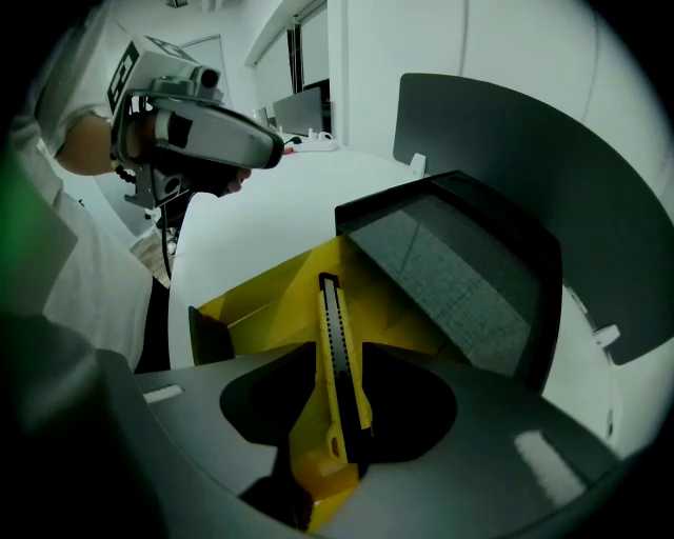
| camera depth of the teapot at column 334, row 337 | Teapot not visible |
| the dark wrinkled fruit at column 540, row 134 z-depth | Not in the image |
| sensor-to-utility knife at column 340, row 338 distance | 0.129 m |
